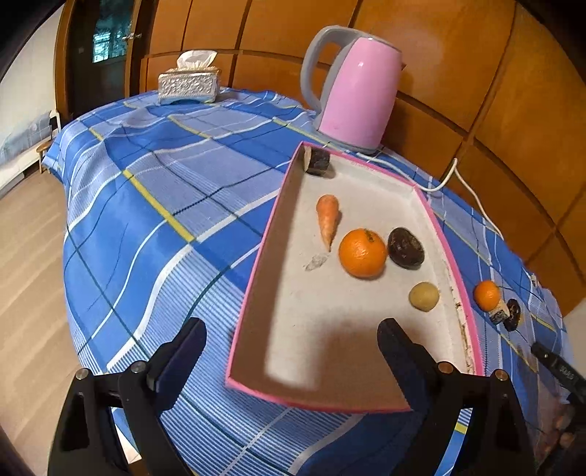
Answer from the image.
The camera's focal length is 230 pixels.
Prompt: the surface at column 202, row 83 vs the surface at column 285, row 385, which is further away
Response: surface at column 202, row 83

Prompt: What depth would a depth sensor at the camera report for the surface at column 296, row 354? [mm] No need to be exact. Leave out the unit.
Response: 131

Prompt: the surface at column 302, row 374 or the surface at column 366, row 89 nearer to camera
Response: surface at column 302, row 374

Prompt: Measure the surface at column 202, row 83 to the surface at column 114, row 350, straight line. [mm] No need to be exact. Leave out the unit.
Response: 610

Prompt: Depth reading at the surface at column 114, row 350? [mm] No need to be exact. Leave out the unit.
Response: 139

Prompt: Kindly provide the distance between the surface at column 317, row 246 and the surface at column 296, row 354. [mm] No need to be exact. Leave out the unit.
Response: 97

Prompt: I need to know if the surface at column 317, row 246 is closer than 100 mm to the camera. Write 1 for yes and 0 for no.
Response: 0

